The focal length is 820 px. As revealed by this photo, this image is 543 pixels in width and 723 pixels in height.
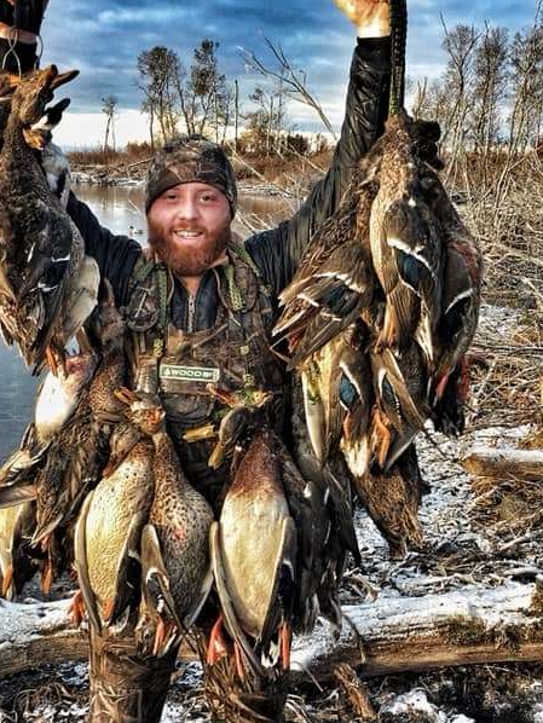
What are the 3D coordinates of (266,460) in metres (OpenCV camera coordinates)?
(-0.02, 0.33, 2.73)

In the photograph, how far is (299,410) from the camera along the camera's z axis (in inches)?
114

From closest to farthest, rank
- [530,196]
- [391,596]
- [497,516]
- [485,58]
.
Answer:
[391,596] < [497,516] < [530,196] < [485,58]

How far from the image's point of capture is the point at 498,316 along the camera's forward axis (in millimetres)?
13043

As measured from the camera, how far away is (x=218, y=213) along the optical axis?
296 centimetres

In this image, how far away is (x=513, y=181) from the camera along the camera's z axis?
11516mm

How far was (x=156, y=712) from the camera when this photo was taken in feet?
9.54

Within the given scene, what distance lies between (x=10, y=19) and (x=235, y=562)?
1.85m

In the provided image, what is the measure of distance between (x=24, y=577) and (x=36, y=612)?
1.51m

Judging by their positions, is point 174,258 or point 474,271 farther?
point 174,258

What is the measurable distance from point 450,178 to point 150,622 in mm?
12076

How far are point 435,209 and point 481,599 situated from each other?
2.83 meters

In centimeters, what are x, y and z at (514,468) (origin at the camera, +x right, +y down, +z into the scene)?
(198, 88, 685)

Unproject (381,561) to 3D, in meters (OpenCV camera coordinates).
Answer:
(0.78, 1.42, 5.82)

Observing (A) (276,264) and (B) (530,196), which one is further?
(B) (530,196)

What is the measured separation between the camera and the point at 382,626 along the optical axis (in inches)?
173

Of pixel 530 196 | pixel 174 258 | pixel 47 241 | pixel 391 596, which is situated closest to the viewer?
pixel 47 241

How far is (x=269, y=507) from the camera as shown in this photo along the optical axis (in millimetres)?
2602

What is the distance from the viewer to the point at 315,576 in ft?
9.29

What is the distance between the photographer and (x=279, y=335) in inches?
106

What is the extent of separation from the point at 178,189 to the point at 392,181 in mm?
895

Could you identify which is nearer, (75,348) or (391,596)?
(75,348)

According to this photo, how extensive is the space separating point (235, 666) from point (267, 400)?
0.93m
